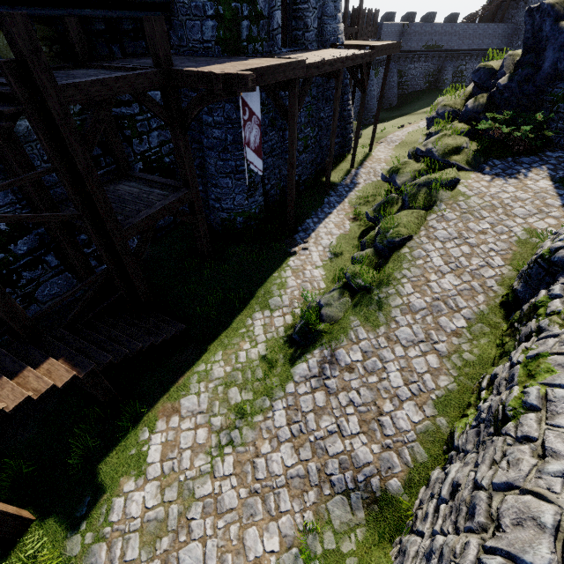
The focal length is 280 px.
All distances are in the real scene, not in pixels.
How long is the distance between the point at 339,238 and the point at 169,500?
10089 mm

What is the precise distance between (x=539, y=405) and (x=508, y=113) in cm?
1325

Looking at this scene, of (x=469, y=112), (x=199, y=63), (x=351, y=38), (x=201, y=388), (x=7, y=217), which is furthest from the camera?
(x=351, y=38)

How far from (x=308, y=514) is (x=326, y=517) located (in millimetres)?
335

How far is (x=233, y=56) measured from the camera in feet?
31.9

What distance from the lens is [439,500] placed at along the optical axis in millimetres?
4297

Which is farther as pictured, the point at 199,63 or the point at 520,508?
the point at 199,63

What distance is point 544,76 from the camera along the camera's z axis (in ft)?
39.8

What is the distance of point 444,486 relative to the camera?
14.2ft

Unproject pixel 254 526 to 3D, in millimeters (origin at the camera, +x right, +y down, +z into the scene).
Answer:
(-514, 4532, 5227)

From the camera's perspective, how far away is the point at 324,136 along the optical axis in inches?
665

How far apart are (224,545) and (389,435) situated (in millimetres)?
3719

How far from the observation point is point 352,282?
28.1 feet

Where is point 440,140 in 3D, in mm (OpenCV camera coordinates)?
(6880, -6152, 12266)

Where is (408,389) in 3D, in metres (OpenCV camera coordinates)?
(2.87, 2.43, 6.39)

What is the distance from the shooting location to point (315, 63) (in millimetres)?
9633

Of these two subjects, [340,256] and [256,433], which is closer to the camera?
[256,433]

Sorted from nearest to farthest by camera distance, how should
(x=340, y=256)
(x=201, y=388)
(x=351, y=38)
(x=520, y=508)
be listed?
(x=520, y=508), (x=201, y=388), (x=340, y=256), (x=351, y=38)

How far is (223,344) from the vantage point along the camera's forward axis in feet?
27.1

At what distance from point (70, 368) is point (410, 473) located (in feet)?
23.2

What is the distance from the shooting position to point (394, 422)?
19.8 feet

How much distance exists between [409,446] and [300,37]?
1735 cm

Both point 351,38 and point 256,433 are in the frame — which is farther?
point 351,38
